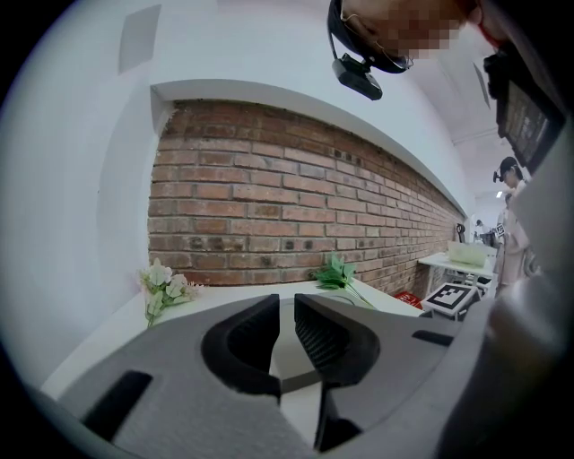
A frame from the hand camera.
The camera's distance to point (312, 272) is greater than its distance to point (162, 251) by 6.7 inches.
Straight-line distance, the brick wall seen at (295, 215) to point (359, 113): 19.5 inches.
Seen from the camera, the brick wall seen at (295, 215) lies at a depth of 19.5 inches.
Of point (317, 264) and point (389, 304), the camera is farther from point (317, 264).
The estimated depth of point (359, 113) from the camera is 15.9 inches.
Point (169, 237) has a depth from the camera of 14.3 inches.
